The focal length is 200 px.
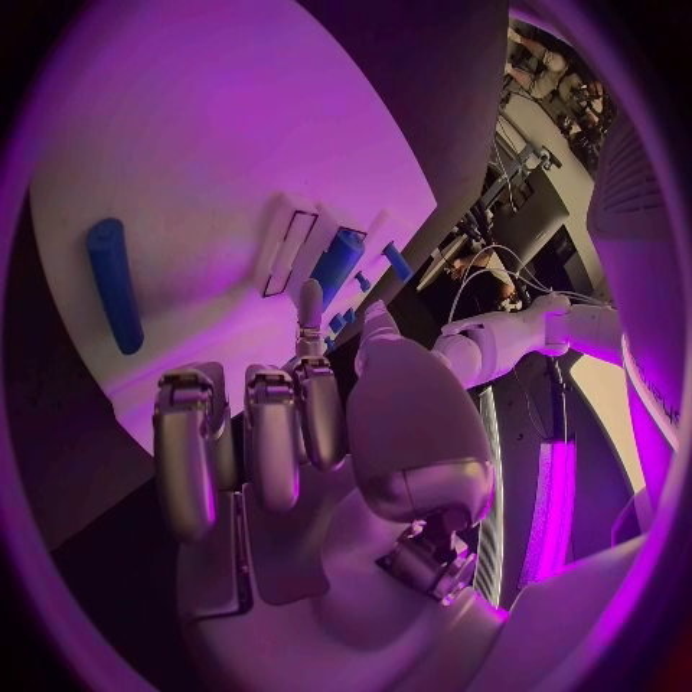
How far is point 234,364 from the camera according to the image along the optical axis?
184mm

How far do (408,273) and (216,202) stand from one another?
0.208 m

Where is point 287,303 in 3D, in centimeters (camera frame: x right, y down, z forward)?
(-5.1, -3.2, 17.9)

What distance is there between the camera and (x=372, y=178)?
0.409 ft

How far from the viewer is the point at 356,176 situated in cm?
11.4

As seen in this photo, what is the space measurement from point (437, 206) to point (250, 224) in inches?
13.05

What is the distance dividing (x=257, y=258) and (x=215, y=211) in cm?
4.2

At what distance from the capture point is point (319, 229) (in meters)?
0.109

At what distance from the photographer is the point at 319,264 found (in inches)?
5.14

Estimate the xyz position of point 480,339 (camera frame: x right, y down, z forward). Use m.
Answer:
(0.274, -0.009, 0.322)

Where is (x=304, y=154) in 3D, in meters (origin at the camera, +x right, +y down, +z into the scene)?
(-0.018, -0.076, 0.079)

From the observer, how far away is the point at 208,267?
0.282ft

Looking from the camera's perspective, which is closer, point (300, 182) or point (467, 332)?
point (300, 182)

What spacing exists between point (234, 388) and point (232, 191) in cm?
21.2

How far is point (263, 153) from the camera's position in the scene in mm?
64

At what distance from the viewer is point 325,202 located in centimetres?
11.4

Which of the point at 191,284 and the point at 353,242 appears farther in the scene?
the point at 353,242

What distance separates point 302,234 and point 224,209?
4.5 cm

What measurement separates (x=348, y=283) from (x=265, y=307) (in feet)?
0.365

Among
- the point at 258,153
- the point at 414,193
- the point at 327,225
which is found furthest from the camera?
the point at 414,193

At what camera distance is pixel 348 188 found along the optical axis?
117mm

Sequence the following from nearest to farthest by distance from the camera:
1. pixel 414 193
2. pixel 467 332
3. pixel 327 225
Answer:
1. pixel 327 225
2. pixel 414 193
3. pixel 467 332

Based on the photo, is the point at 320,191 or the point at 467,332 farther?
the point at 467,332
